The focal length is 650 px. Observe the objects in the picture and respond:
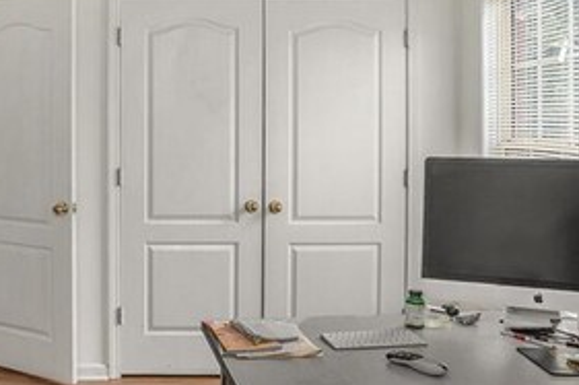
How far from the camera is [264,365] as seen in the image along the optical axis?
1.83m

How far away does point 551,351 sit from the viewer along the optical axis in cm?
210

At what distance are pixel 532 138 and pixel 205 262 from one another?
1.72m

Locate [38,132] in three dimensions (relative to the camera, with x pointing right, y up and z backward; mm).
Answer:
(-1348, 316, -3276)

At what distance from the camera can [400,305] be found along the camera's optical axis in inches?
152

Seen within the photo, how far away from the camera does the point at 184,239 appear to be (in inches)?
139

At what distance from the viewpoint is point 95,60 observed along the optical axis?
334 cm

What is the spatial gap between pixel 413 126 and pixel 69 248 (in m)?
1.99

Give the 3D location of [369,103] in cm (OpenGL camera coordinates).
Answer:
(42, 50, -370)

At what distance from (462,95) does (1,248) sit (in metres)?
2.71

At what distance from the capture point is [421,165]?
3.81m

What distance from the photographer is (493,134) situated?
359cm

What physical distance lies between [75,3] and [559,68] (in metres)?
2.28

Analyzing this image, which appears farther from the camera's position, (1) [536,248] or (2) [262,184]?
(2) [262,184]

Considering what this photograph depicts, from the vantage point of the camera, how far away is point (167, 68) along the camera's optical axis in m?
3.42

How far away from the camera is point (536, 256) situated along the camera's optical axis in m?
2.24

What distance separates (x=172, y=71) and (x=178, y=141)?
385mm

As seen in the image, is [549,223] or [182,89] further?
[182,89]

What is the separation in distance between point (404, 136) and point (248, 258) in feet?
3.60

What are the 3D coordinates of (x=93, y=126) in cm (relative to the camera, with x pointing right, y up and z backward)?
(-106, 36, -337)
